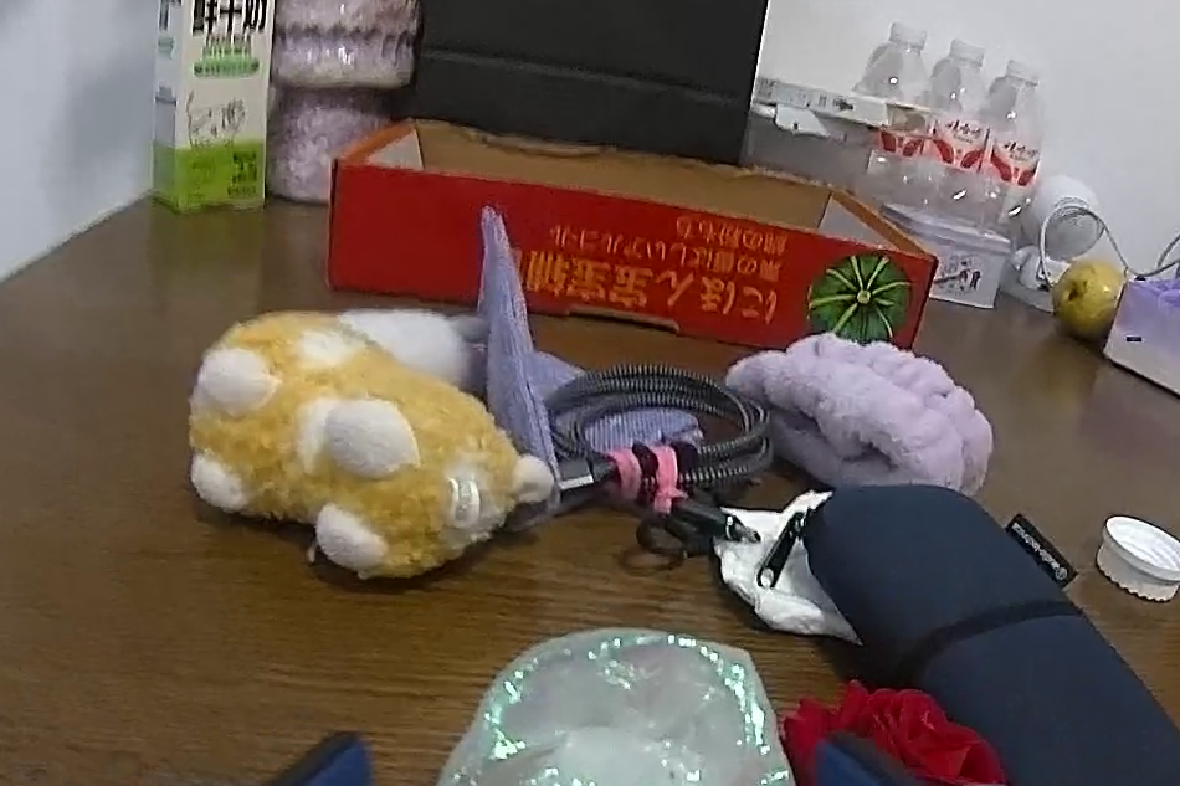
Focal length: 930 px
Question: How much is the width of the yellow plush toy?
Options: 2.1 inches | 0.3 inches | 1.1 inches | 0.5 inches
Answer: 2.1 inches

